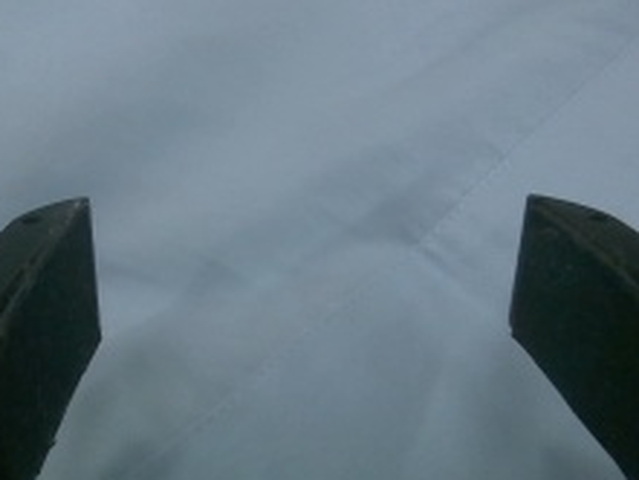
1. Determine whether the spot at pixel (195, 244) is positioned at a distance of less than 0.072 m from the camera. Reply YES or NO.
NO
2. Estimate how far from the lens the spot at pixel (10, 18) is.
0.161 m
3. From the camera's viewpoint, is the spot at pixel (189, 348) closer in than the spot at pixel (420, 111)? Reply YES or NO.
YES
